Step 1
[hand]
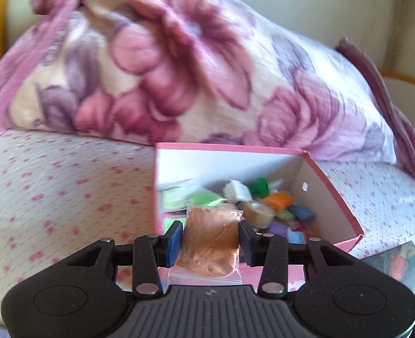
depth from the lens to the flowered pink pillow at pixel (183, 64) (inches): 16.2
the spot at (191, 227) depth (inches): 5.5
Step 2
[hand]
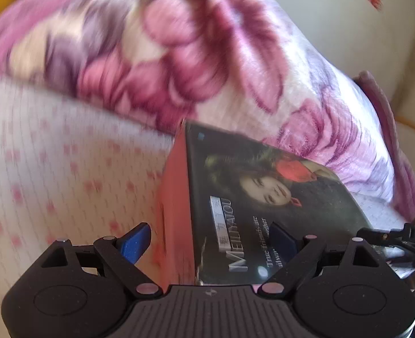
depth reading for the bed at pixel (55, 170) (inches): 9.7
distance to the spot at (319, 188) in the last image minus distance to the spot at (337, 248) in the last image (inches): 6.2
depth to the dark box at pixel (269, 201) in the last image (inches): 7.3
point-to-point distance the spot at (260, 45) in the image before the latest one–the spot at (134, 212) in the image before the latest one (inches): 17.8
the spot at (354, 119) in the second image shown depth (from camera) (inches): 17.7
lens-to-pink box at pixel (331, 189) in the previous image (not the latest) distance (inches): 12.4
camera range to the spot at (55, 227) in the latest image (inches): 7.5
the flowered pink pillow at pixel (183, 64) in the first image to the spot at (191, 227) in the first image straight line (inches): 14.9
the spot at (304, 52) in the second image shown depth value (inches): 17.1
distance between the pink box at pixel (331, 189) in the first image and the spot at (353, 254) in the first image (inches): 6.3
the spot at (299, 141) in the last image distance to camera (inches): 16.8
